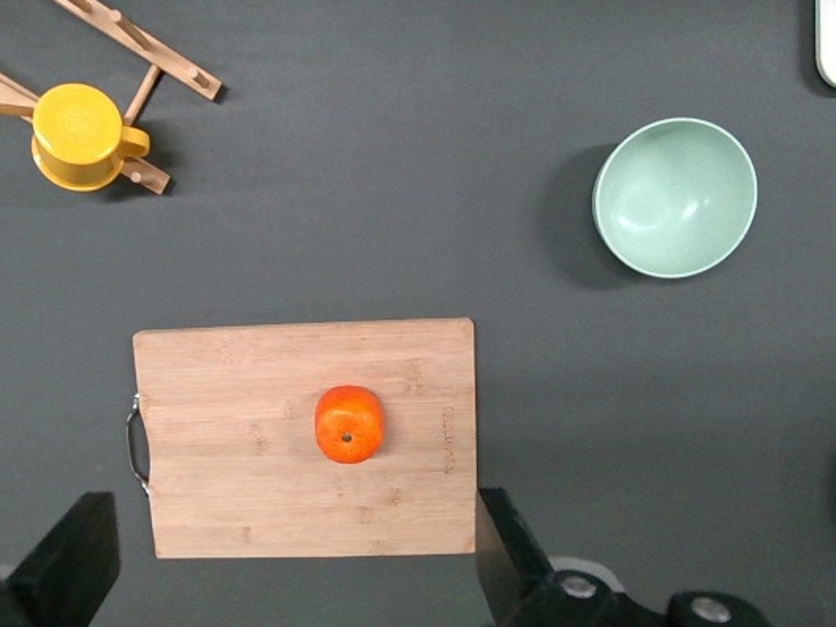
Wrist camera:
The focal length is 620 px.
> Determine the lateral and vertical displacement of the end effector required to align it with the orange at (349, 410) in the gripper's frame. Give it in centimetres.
You'd move 2.0 centimetres right and 7.0 centimetres down.
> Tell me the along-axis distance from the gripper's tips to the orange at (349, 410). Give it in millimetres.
Approximately 372 millimetres.
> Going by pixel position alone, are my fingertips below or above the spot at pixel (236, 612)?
The fingertips appear above the spot at pixel (236, 612) in the image.
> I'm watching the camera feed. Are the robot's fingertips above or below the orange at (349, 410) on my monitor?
The robot's fingertips appear below the orange at (349, 410) in the shot.
